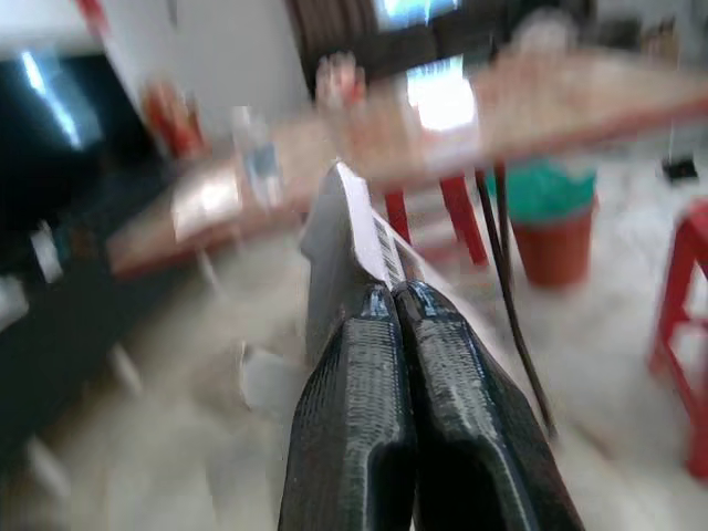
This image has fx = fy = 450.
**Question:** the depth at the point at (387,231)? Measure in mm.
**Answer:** ~134 mm

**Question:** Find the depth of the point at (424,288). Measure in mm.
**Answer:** ~86 mm

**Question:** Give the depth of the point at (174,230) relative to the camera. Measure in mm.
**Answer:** ~719 mm

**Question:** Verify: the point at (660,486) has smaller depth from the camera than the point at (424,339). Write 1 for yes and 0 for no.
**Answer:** 0

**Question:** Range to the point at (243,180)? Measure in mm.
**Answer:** ~769 mm

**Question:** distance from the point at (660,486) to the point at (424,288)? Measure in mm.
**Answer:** ~1064 mm

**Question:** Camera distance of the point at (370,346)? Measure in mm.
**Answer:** ~65 mm

